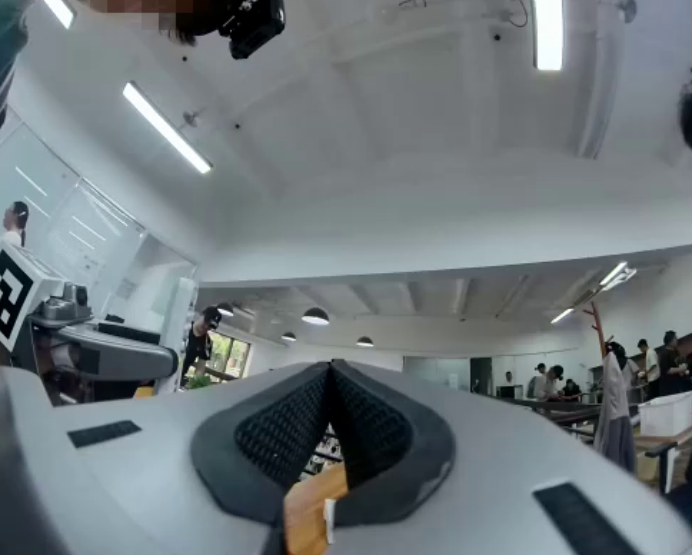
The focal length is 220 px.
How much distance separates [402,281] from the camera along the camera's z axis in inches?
79.87

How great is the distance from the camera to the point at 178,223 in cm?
274.7

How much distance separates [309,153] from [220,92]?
1.401m

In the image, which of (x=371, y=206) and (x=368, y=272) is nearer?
(x=368, y=272)

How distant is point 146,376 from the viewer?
122 millimetres

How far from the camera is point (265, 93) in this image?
6.148 ft

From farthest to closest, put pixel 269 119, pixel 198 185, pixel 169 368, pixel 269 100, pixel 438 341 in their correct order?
pixel 438 341
pixel 198 185
pixel 269 119
pixel 269 100
pixel 169 368

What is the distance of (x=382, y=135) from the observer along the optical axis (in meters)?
2.269

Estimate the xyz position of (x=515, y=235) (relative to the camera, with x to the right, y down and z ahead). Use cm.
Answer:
(148.2, -33.2, 161.9)

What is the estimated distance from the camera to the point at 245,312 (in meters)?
6.241

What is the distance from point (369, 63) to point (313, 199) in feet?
5.852

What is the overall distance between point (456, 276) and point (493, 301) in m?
4.804

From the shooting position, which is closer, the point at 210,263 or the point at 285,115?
the point at 285,115

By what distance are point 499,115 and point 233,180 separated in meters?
3.819

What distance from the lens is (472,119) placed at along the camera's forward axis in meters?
1.832

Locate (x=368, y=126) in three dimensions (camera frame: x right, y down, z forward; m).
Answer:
(0.285, -1.765, 2.197)

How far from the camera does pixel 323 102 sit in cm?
196.3

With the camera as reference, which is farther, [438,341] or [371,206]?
[438,341]

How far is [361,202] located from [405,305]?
15.710 feet

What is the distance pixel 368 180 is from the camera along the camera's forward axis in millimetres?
2583

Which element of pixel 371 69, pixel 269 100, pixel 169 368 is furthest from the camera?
pixel 269 100

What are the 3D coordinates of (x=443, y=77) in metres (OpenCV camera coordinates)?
(1.018, -1.936, 1.545)

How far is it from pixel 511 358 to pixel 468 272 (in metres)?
6.180
